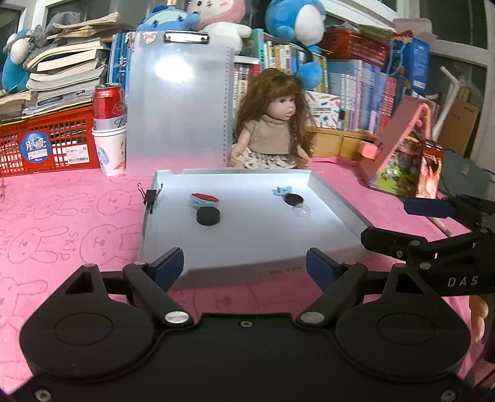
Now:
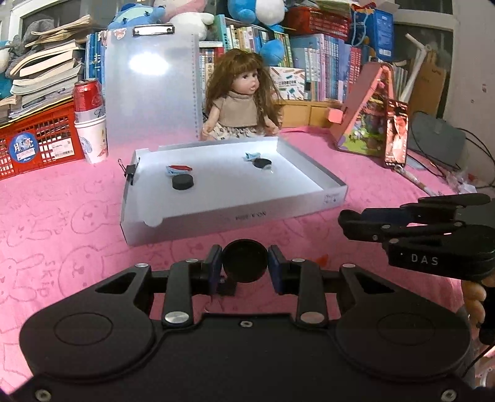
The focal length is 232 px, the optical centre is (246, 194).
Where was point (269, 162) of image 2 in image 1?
[301, 200]
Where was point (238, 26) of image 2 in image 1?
[276, 43]
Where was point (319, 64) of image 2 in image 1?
[355, 93]
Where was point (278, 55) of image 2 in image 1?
[315, 79]
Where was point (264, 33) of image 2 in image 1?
[301, 53]
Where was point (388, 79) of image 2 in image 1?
[427, 117]
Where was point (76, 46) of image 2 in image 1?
[101, 46]
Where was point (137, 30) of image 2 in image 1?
[168, 35]
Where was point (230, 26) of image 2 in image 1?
[268, 43]
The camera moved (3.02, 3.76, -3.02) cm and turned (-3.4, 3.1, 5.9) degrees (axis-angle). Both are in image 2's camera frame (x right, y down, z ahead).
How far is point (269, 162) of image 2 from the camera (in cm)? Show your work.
Same point in image 1: (301, 200)
Lens distortion: small
Without the rotation = (301, 200) rotated by (3.4, -3.1, -5.9) degrees = (288, 181)
Parallax in x = 288 - 269 = 19 px
Pixels from centre = 288 - 246 = 42 px
Depth = (focal length * move right - pixels from centre * move ahead) / parallax = (232 * 3.02 - 42 * (-3.02)) / 19 = (700.64 - (-126.84)) / 19 = 827.48 / 19 = 43.6 cm
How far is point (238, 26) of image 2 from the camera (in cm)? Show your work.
Same point in image 1: (276, 43)
Lens distortion: too large to triangulate
Estimated depth: about 53.3 cm
